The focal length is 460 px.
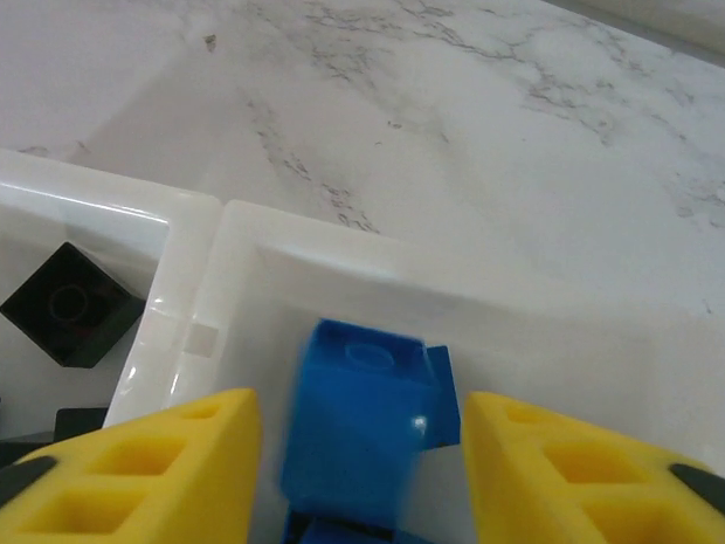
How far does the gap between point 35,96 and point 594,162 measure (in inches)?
10.08

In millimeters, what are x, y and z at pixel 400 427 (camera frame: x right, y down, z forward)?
(9, 39, 115)

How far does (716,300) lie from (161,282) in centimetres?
22.5

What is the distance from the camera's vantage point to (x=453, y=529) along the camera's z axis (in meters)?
0.170

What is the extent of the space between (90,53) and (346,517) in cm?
22.3

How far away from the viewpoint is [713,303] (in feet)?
0.662

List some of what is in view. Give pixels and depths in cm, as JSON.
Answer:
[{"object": "blue lego", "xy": [353, 426], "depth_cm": 11.4}]

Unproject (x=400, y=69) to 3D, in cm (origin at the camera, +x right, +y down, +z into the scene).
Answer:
(1.8, -9.6, 21.7)

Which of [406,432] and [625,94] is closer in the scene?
[406,432]

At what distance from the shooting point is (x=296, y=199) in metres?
0.198

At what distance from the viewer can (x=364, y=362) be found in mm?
121

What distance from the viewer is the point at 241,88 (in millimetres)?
209

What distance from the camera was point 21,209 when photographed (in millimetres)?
128

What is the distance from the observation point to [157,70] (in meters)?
0.208

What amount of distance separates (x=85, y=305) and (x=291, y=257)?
92 millimetres

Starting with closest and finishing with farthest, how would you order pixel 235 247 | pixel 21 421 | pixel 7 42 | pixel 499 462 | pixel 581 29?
pixel 499 462, pixel 235 247, pixel 21 421, pixel 7 42, pixel 581 29

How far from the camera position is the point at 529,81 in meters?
0.221

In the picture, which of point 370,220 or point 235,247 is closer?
point 235,247
